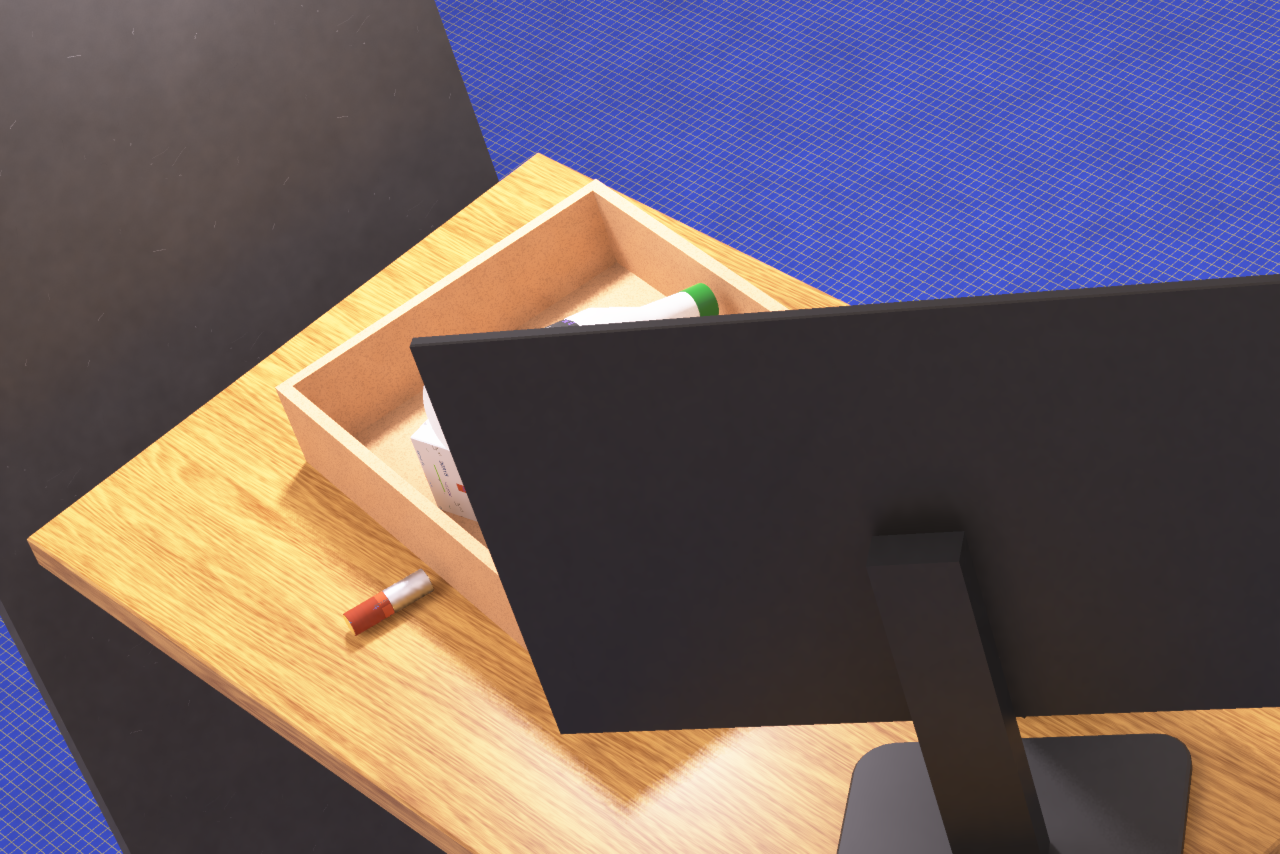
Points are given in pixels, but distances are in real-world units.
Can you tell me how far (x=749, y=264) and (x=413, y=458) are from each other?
301 mm

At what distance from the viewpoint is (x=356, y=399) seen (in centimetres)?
278.7

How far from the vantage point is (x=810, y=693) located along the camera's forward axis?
2.261 m

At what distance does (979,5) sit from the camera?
175.23 inches

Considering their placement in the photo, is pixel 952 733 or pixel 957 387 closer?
pixel 957 387

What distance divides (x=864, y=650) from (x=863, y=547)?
0.286 feet

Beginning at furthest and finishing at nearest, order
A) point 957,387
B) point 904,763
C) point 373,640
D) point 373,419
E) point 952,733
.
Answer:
point 373,419 → point 373,640 → point 904,763 → point 952,733 → point 957,387

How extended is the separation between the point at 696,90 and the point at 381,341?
5.733 ft

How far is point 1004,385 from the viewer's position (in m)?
2.059

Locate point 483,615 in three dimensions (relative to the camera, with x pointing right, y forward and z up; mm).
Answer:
(-110, 2617, -133)

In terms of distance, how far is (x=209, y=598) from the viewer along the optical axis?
8.882 ft

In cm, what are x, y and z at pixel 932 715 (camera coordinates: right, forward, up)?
(17.4, 221.5, -17.2)

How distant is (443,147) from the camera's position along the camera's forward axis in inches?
121.41

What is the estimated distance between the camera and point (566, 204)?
2827 millimetres

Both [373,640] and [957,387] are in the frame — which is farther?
[373,640]

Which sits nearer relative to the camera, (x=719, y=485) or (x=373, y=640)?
(x=719, y=485)

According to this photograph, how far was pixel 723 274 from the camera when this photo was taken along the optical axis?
271.3 centimetres

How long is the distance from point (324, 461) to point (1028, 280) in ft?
4.796

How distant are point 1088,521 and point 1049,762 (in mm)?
290

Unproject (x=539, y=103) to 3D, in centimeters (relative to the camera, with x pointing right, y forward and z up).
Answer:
(-12.3, 453.4, 39.5)

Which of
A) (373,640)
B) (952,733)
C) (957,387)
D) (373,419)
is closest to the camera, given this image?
(957,387)

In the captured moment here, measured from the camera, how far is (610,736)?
8.183ft

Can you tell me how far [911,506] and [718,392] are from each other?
133 millimetres
